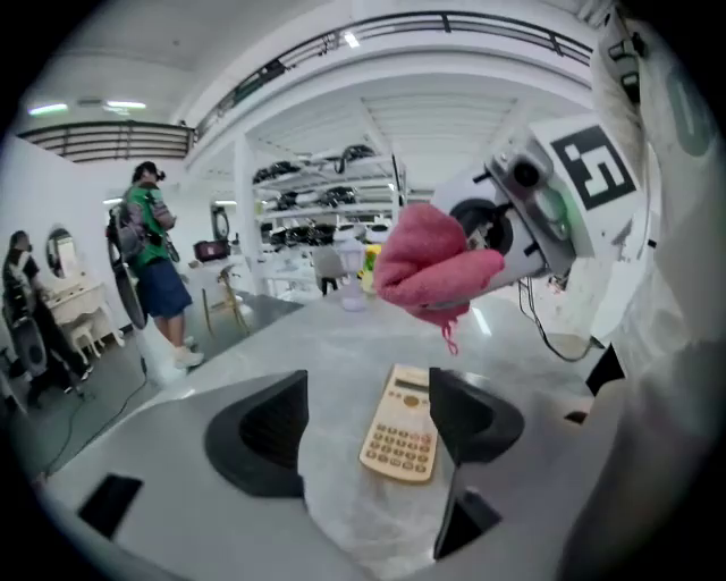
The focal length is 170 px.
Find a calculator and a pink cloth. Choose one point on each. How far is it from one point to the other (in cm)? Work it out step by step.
Calculator: at (399, 445), depth ≈ 13.5 cm
Pink cloth: at (424, 264), depth ≈ 9.8 cm
Gap in the image plane ≈ 17.3 cm
Depth gap = 13.5 - 9.8 = 3.7 cm
Straight-line distance = √(gap in the image plane² + depth gap²) = √(17.3² + 3.7²) = 17.7 cm
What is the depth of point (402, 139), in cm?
238.6
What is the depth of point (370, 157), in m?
1.394
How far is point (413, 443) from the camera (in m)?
0.136
